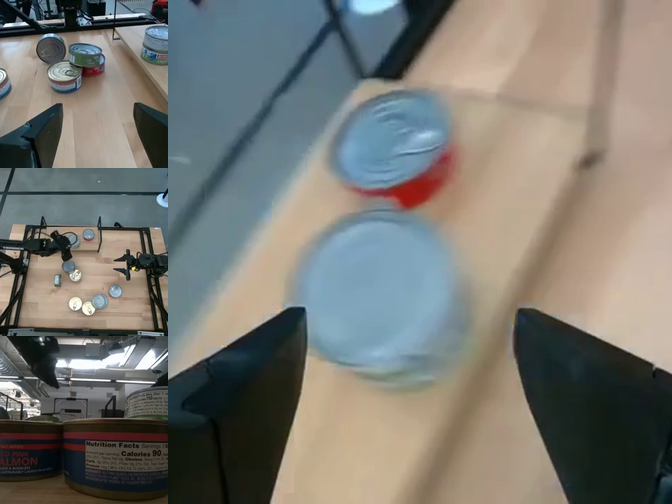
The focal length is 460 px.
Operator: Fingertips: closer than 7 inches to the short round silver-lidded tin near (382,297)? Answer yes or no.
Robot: yes
